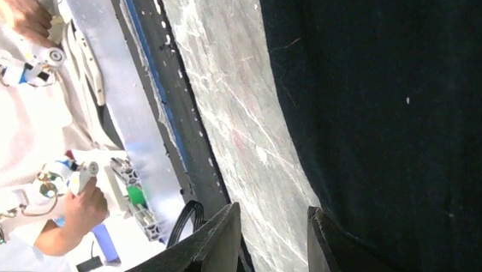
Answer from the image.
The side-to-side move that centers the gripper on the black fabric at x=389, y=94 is 31 millimeters right.
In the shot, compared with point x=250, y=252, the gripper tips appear higher.
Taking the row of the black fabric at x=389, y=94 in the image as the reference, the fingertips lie below it.
